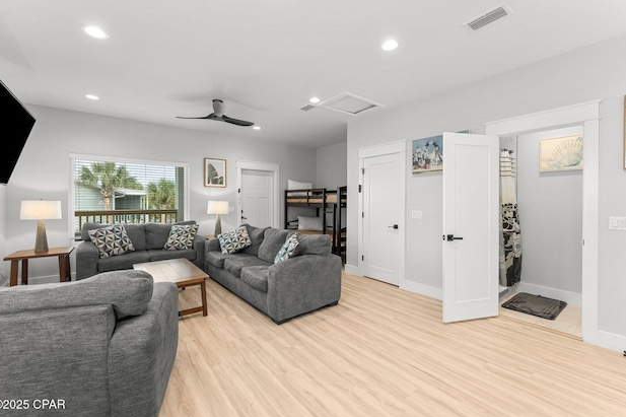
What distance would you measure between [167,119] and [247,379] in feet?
14.8

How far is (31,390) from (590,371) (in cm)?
349

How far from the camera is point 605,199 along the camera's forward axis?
2475 mm

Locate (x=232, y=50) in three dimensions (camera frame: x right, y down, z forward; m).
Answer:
(-0.76, -1.51, 2.72)

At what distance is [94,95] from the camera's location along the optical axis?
12.8 feet

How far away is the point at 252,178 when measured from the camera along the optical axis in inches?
258

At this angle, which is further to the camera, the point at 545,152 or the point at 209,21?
the point at 545,152

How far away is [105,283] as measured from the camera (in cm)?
146

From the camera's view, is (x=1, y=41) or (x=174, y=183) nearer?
(x=1, y=41)

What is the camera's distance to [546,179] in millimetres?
3818

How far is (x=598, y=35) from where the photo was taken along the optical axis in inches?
93.8

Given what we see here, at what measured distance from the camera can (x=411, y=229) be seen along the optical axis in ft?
13.3

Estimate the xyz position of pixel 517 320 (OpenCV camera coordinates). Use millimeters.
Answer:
(2225, 1208, 3062)

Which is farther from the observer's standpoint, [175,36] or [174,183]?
[174,183]

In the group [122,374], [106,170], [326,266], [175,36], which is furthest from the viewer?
[106,170]

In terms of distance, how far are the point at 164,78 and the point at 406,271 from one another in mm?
4000

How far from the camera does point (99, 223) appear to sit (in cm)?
476

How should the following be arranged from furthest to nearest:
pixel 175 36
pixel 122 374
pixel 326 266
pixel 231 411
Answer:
1. pixel 326 266
2. pixel 175 36
3. pixel 231 411
4. pixel 122 374

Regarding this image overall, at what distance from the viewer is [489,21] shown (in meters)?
2.24

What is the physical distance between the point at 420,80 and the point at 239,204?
433 centimetres

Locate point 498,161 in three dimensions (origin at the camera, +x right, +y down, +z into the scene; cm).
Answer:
(210, -53, 318)

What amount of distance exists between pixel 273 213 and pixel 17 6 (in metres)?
5.08

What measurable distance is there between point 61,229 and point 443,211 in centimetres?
556
